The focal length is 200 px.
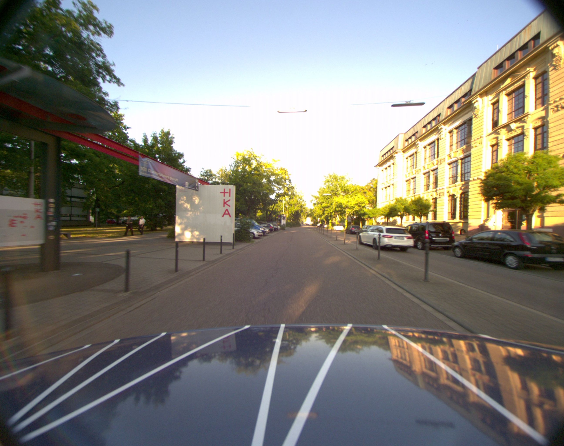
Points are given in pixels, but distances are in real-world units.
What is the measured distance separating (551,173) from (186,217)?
891 inches

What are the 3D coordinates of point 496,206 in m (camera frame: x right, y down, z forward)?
(15.61, -1.37, 14.48)

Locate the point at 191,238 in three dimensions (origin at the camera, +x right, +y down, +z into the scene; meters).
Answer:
(-6.17, 0.91, 13.28)

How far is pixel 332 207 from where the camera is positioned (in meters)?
46.6

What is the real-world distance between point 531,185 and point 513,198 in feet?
3.89

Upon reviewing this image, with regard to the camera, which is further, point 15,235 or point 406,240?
point 406,240

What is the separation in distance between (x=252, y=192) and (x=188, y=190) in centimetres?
1548

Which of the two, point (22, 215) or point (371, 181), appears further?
point (371, 181)

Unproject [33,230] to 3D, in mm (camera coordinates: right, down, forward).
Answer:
(-6633, 154, 5266)

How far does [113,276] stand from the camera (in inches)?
232

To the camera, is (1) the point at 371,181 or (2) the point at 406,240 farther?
(1) the point at 371,181

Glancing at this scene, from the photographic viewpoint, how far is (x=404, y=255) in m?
10.2

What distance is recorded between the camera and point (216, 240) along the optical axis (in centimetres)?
1315

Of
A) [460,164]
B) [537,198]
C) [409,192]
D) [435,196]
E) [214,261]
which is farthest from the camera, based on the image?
[409,192]

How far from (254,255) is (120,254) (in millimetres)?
6149

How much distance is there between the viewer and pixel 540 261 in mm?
6640

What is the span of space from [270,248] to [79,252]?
9.30 meters

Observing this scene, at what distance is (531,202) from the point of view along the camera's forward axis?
1270cm

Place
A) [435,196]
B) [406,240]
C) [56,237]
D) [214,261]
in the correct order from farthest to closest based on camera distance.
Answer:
[435,196]
[406,240]
[214,261]
[56,237]

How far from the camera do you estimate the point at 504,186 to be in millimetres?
13068

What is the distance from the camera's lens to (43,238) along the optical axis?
5370 mm

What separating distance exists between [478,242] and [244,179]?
23.6 metres

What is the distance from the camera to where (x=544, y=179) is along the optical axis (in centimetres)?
1194
